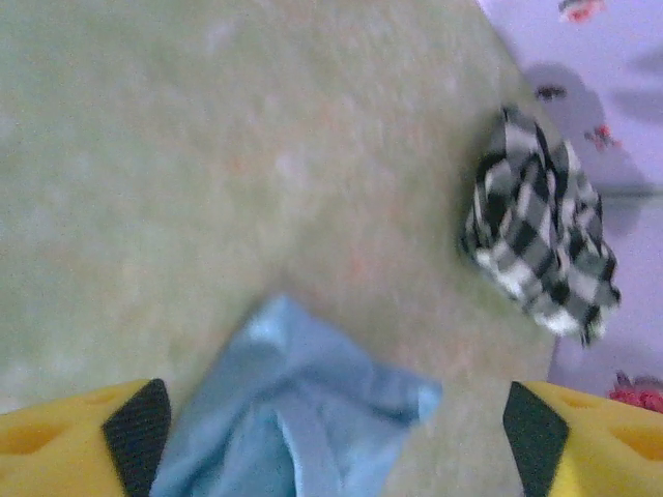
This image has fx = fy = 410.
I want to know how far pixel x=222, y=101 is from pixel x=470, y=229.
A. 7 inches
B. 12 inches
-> B
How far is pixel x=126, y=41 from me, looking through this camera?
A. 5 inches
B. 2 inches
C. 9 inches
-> C
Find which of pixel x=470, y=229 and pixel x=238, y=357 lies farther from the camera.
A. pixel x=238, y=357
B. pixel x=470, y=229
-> B
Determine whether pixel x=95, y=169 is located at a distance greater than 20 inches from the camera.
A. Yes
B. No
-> B
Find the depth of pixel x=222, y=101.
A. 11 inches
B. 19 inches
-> A
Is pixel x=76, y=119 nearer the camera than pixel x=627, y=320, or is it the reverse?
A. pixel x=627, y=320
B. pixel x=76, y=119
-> B
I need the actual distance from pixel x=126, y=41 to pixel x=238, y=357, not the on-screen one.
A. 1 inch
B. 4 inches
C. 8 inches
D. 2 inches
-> C
